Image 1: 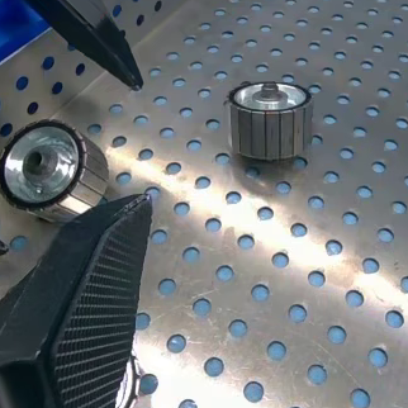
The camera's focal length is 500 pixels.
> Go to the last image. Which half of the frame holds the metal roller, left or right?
right
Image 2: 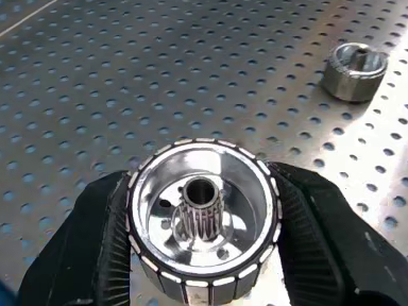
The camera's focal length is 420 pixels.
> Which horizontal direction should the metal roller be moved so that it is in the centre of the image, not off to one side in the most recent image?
left
